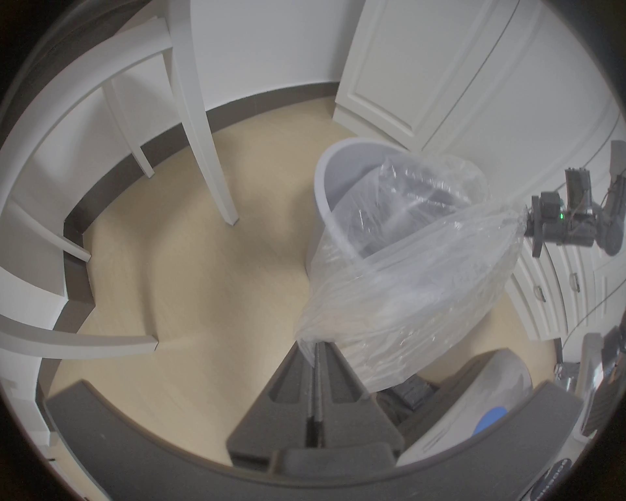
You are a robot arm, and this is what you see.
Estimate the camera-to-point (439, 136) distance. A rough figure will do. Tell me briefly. 40 cm from the camera.
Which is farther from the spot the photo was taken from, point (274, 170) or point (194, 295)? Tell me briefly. Probably point (274, 170).
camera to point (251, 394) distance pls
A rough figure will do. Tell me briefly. Close to 25 cm.
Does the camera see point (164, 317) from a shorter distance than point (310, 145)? Yes
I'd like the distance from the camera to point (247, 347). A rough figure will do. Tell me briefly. Approximately 29 cm.
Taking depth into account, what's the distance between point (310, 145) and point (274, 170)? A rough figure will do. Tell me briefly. That's roughly 19 cm.
